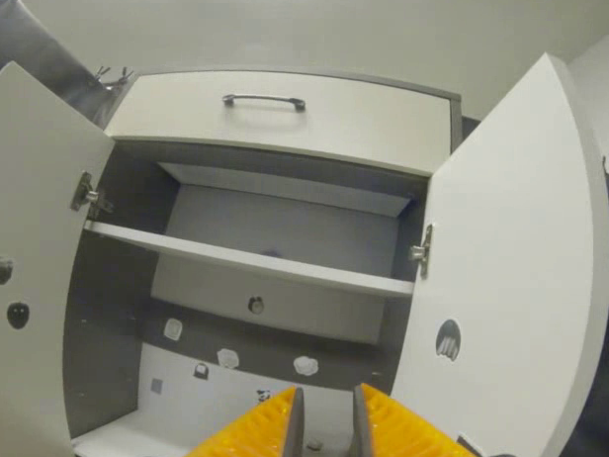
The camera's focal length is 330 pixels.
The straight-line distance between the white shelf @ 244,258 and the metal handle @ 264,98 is 243 mm.
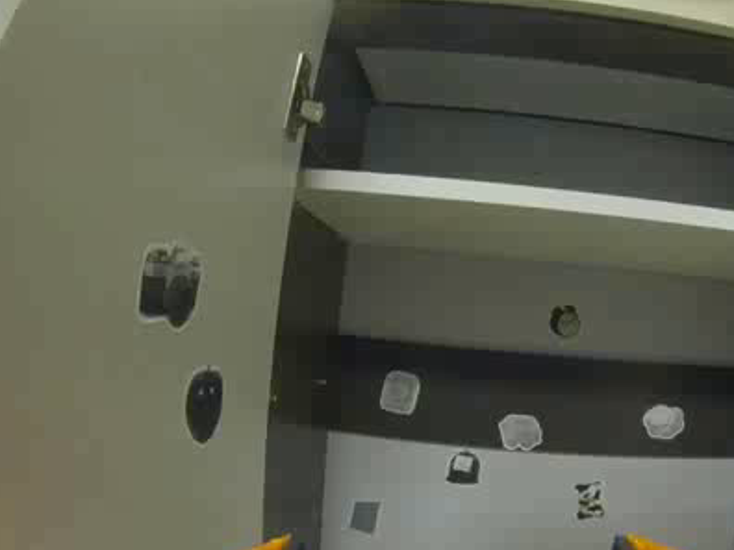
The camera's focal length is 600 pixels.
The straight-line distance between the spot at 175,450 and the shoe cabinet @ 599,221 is 216 mm.
